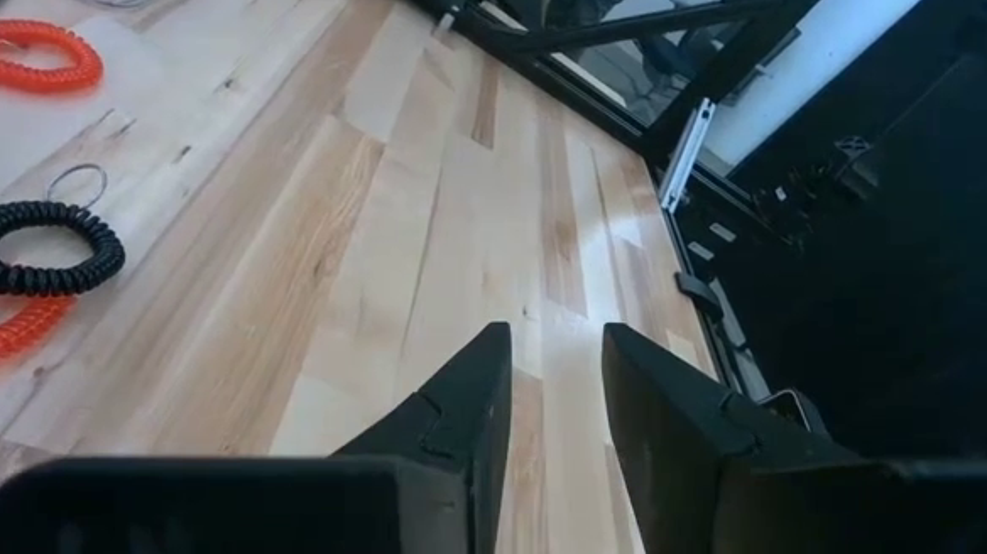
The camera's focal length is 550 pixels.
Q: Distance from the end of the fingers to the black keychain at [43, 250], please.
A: Roughly 214 mm
